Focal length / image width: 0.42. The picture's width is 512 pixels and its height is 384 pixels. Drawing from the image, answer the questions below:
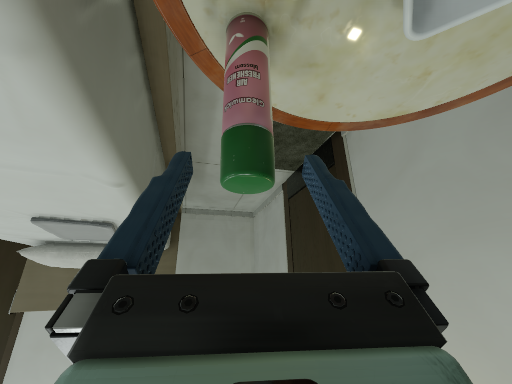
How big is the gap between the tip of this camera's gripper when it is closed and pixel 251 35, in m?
0.185

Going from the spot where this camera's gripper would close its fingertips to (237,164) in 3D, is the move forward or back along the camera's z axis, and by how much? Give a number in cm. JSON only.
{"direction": "forward", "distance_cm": 3.7}

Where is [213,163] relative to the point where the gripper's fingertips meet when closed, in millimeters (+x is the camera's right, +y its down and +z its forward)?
(-333, -206, 1638)

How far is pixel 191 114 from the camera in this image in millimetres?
1260

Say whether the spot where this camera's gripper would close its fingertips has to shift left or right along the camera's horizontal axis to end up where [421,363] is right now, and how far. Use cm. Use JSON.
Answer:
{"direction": "right", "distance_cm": 3.9}

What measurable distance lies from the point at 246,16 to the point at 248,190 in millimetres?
212

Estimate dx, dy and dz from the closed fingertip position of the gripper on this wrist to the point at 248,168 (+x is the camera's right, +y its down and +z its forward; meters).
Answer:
(-0.001, 0.000, 0.034)

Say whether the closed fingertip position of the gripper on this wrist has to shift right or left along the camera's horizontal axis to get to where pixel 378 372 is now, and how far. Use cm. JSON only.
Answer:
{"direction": "right", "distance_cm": 2.9}

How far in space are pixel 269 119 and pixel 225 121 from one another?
0.149 ft

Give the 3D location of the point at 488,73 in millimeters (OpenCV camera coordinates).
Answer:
(373, -190, 363)

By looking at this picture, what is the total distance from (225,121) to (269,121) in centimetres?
4.5

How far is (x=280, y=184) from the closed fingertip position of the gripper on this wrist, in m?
2.086

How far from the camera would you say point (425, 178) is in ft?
2.788

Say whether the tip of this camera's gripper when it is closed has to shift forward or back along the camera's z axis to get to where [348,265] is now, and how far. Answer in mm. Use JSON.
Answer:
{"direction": "back", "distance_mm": 70}

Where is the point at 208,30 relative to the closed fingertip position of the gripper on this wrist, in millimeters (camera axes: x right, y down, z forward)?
(-56, -188, 127)

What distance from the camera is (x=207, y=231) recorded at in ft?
9.615

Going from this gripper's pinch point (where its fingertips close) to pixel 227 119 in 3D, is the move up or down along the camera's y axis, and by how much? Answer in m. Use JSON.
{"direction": "up", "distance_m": 0.052}

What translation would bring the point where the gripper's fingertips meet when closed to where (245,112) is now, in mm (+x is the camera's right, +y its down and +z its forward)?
(-5, -57, 55)

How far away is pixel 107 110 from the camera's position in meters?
0.410

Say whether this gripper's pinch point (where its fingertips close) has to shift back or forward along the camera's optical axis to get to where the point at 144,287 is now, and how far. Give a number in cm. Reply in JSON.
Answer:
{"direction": "back", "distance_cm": 10.9}
